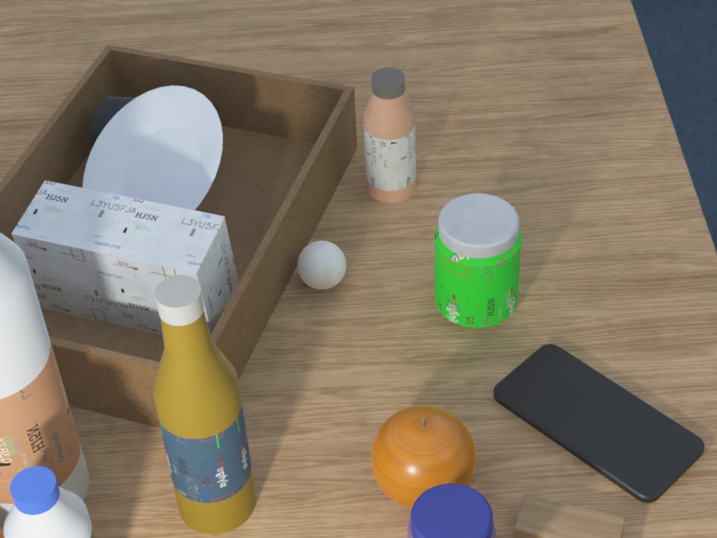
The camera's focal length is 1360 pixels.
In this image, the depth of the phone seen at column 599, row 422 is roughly 1.07 m.
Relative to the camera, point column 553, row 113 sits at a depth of 1.37 m.
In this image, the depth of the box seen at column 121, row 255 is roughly 1.10 m.
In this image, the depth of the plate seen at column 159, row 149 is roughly 1.24 m.
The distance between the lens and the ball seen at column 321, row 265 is 1.17 m.
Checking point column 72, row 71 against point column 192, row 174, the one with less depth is point column 192, row 174.
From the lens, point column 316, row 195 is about 1.24 m away.
